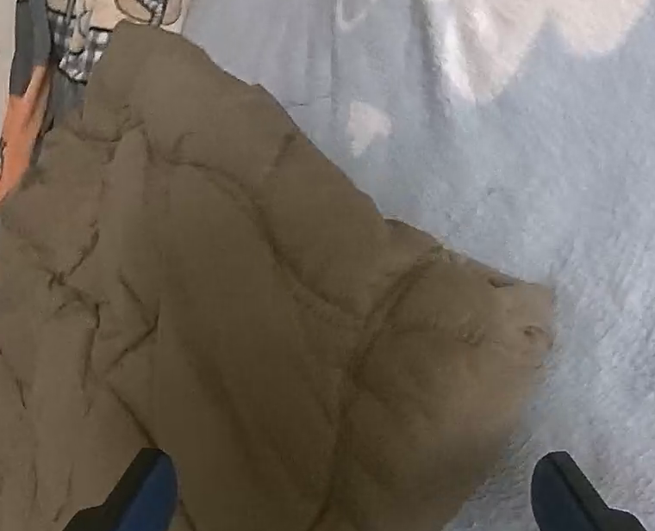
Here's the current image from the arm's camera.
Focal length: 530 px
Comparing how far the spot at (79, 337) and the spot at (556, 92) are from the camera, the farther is the spot at (79, 337).
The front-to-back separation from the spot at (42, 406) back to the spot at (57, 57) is 31.9 cm.
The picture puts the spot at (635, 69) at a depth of 13.7 cm.
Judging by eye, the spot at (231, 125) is 17.3 cm from the camera.
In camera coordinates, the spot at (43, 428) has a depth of 22.5 cm.
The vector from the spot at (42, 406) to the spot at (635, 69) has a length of 28.5 cm.
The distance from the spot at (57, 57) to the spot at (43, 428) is 50.0 cm.
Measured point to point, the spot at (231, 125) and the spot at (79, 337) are 12.6 cm apart.
